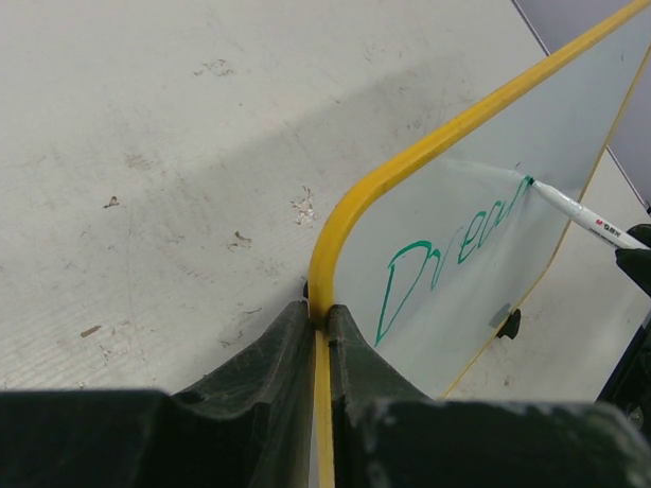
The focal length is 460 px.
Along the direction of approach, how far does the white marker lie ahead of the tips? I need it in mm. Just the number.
96

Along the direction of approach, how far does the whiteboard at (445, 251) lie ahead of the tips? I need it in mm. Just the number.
51

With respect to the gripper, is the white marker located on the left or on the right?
right

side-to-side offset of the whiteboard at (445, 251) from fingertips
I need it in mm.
right by 53

